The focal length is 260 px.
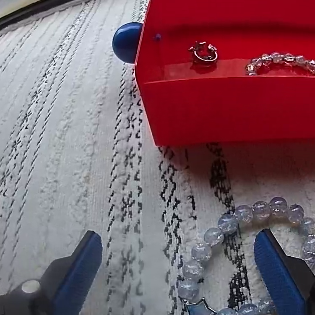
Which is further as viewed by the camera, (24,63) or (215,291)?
(24,63)

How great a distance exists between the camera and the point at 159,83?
11.9 cm

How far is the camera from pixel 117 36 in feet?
0.60

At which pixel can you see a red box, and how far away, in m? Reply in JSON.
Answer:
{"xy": [280, 112], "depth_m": 0.126}

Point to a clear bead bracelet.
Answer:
(289, 63)

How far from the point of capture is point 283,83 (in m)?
0.11

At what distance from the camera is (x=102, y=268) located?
12.5 centimetres

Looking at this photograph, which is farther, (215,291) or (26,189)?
(26,189)

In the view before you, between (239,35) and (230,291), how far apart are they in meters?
0.24

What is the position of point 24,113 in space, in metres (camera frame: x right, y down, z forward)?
(-0.129, -0.043, 0.223)

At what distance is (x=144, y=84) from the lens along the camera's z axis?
0.393 ft

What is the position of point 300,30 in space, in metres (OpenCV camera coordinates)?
(0.157, -0.145, 0.231)

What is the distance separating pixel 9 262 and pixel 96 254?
7.4 cm

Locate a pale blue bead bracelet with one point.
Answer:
[220, 225]

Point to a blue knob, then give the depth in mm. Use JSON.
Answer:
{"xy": [126, 42], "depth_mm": 182}

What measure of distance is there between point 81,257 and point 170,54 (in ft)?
0.65

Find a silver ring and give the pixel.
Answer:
[205,54]

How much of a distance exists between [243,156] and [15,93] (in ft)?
0.80

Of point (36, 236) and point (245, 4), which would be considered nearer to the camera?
point (36, 236)

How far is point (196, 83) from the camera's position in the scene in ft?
0.38

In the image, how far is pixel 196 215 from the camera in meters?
0.13

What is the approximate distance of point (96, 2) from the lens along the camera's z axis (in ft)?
1.29
